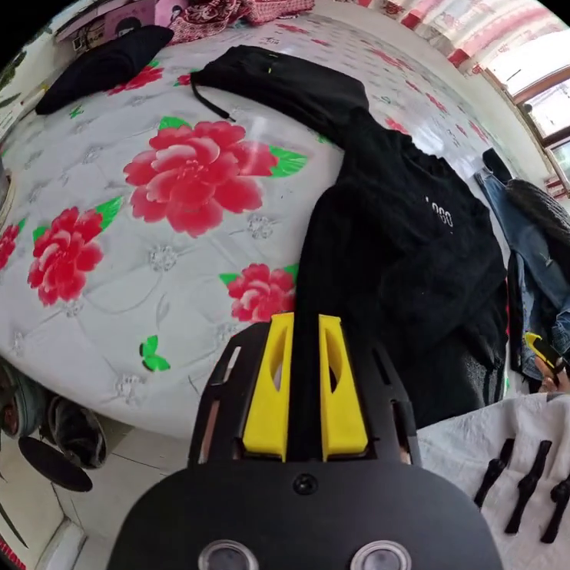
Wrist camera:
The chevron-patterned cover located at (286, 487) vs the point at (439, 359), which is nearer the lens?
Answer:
not found
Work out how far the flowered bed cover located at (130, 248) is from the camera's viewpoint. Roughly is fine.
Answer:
approx. 0.21 meters
